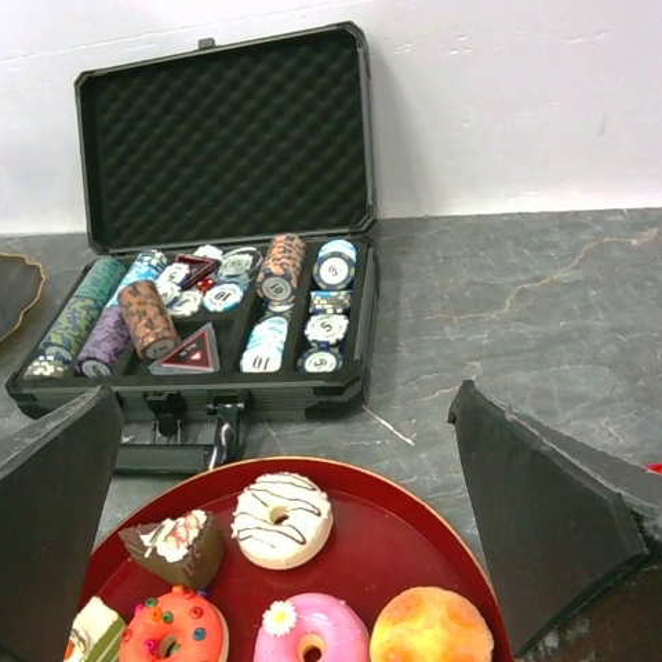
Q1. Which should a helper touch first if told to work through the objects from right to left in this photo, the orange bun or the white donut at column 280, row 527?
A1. the orange bun

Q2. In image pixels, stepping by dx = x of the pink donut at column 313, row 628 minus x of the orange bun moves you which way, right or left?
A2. left

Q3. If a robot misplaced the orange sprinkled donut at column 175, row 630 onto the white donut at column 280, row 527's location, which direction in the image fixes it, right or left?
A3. left

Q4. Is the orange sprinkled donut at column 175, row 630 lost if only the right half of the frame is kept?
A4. yes

